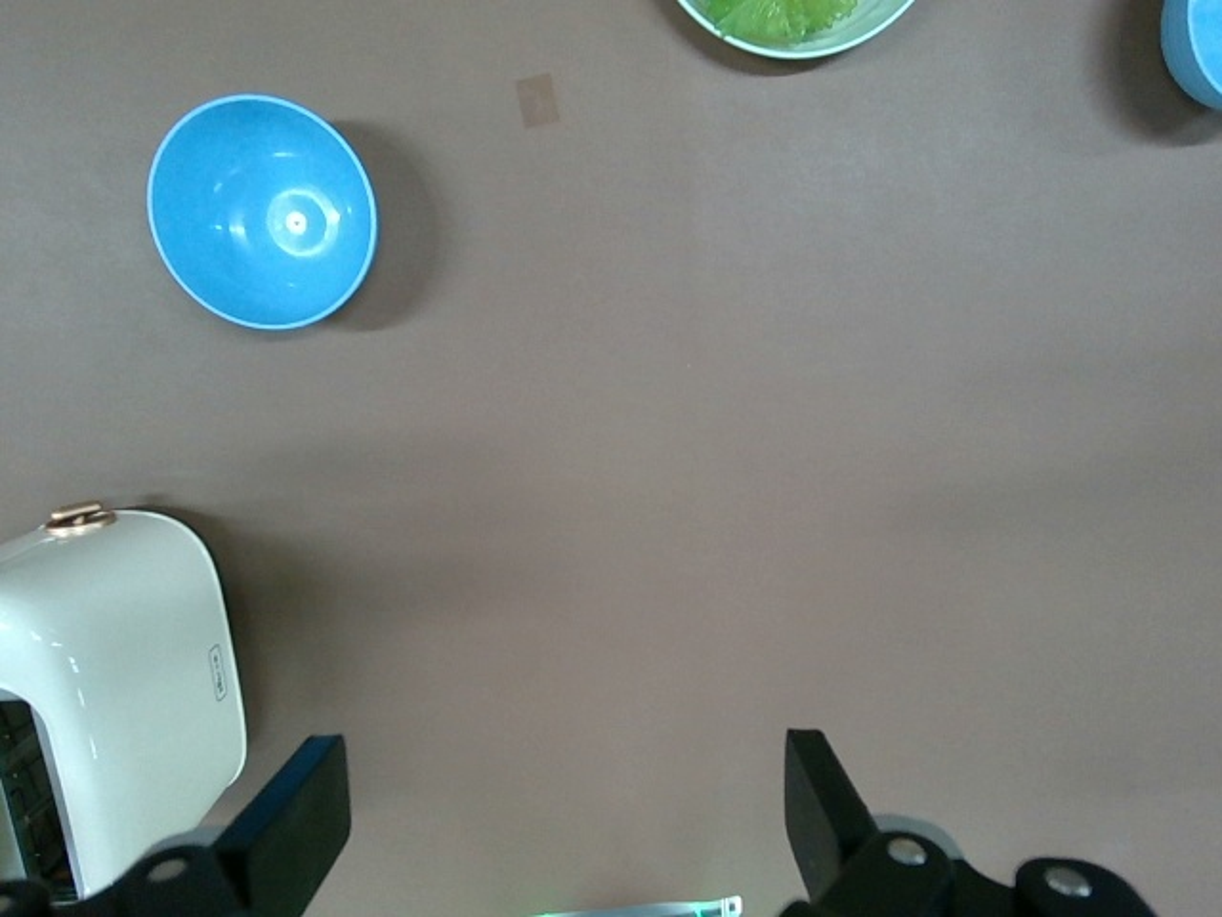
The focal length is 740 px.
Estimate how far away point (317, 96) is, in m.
0.478
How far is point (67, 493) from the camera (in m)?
0.532
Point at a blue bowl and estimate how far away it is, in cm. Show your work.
Location: (260, 195)
Endpoints: (261, 96), (261, 327)
Size in the image = 327 - 96 = 231 px
Physical size ≈ 13.5 cm
Distance from the camera = focal length * physical size / size in the image = 740 * 13.5 / 231 = 43.2 cm
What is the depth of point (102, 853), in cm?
42.4
